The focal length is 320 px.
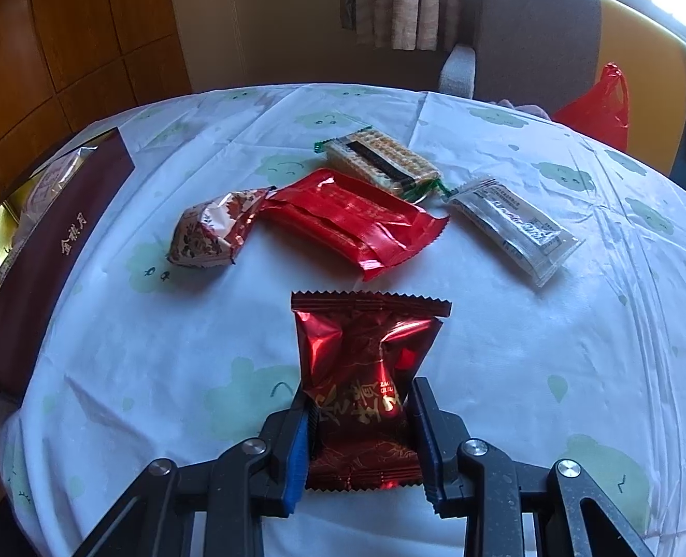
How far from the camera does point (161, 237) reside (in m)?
0.199

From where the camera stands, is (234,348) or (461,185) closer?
(234,348)

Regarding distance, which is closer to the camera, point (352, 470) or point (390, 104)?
point (352, 470)

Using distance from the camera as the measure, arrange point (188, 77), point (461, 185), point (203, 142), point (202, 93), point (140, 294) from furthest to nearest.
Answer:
point (188, 77) → point (202, 93) → point (203, 142) → point (461, 185) → point (140, 294)

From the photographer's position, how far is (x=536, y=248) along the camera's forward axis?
15.8cm

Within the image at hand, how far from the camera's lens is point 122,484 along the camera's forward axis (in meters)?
0.095

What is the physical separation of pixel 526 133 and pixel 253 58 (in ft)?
4.860

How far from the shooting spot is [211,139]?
28.9cm

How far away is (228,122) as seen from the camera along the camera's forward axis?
31.5 cm

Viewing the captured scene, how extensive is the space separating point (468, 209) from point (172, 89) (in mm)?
1853

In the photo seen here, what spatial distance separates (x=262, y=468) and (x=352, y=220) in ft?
0.436

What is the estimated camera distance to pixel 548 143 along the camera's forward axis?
0.266 m

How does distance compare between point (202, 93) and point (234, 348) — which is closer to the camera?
point (234, 348)

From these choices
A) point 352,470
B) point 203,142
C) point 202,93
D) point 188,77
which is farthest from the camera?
point 188,77

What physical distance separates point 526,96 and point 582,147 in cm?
67.3

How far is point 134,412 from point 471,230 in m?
0.213

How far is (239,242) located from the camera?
7.05 inches

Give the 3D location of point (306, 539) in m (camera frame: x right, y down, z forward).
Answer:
(-0.015, 0.092, 0.085)

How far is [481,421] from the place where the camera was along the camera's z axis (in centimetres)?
11.1

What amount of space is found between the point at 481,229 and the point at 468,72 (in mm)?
525

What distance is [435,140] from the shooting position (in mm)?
260

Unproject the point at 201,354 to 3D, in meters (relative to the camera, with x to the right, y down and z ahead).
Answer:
(-0.069, 0.035, 0.139)

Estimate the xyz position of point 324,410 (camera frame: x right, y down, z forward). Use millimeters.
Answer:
(-6, 41, 94)
